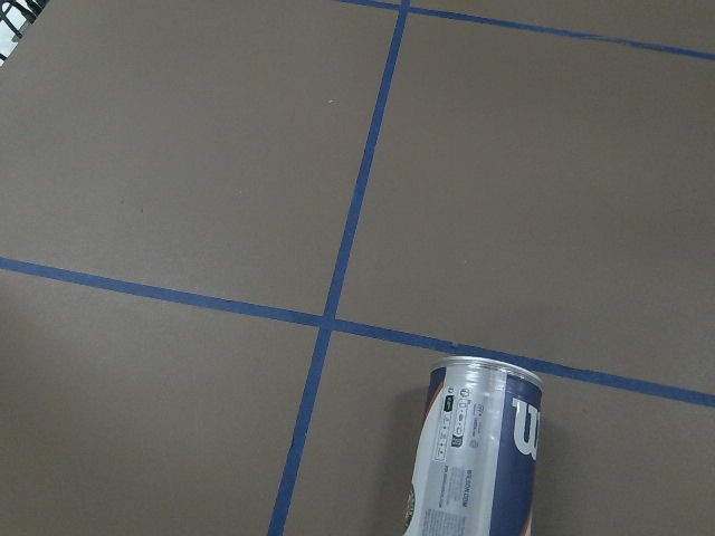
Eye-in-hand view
From where this photo was taken, how far away is the point at <408, 65>? Tell me briefly. Maybe 0.554 meters.
From where this photo was taken, how far away is the point at <371, 390>? Tell me briefly. Maybe 0.396 meters.
From where this photo was taken, how far away is the point at <442, 232>? Tell me briefly. Maybe 0.460 meters.
From where this photo was taken, how far away is the point at <417, 38>? Tell me briefly. Maybe 0.573 meters.
From where this photo was taken, how far away is the point at <174, 170>? Tell me briefly. Maybe 0.487 meters.
From where this photo was taken, how far away is the point at <703, 396>? Tell me briefly. Maybe 0.397 meters.
How far is the point at <194, 287> from me, looking through this camera? Tell me briefly. Its depth is about 0.432 meters.
What's the distance between the point at <194, 287> and the point at <371, 390>? Tell me briefly. I get 0.169 meters.
